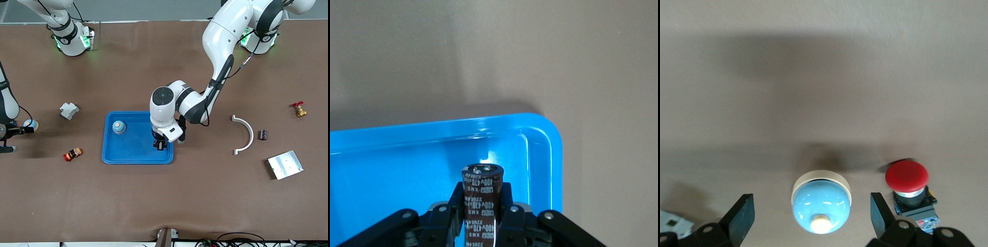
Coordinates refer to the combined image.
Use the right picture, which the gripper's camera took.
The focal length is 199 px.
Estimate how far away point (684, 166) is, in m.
0.204
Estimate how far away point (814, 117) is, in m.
0.181
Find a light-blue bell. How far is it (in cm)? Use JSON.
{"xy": [821, 201], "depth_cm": 18.4}
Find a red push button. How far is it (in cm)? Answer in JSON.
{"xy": [907, 177], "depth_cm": 17.9}
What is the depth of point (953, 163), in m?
0.200
